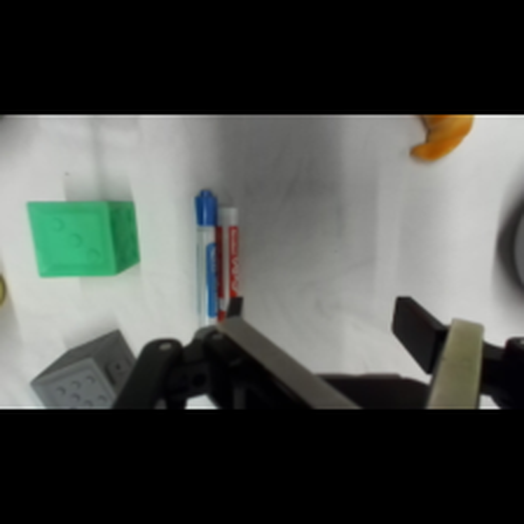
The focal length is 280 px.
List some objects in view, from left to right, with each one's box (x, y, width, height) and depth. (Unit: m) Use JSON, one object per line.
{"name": "green block", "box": [28, 201, 112, 77], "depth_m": 0.206}
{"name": "gray block", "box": [30, 332, 106, 77], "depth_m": 0.229}
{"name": "blue marker", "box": [196, 192, 22, 136], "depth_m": 0.245}
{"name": "red marker", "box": [218, 208, 23, 112], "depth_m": 0.253}
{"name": "orange curved object", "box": [412, 115, 63, 46], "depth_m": 0.250}

